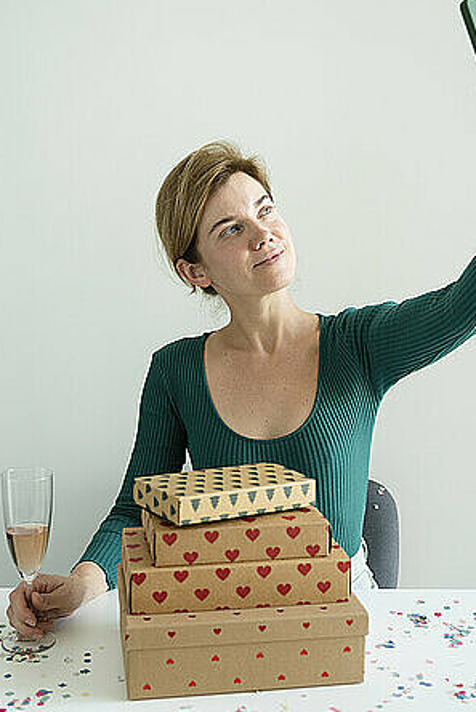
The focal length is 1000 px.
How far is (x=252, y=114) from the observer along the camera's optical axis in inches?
106

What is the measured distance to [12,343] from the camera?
277cm

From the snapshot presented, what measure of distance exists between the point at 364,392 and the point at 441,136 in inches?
44.7

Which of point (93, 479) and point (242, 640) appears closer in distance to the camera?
point (242, 640)

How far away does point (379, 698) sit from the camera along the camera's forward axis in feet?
3.97

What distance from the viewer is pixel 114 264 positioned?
2.73 m

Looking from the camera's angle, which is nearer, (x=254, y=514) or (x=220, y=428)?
(x=254, y=514)

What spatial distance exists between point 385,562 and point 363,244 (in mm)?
867

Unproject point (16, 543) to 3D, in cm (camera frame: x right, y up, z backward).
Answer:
(-31, -26, -143)

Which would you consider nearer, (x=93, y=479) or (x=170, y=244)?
(x=170, y=244)

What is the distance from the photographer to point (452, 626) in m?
1.44

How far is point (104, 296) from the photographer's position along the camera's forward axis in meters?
2.74

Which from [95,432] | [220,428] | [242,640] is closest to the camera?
[242,640]

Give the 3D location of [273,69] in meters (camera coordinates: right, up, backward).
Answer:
(0.09, 0.77, -2.67)

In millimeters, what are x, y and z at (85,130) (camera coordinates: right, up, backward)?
(-411, 610, -2705)

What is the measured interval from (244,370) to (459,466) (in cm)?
111

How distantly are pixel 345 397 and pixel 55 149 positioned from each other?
4.32 ft

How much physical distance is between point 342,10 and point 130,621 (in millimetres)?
1943

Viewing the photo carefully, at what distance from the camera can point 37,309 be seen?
2754 mm

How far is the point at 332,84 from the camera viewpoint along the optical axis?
268 cm

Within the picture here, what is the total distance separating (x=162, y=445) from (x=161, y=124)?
110cm

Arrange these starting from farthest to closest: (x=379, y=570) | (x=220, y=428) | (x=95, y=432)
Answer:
(x=95, y=432)
(x=379, y=570)
(x=220, y=428)

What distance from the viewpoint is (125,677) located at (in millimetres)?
1285
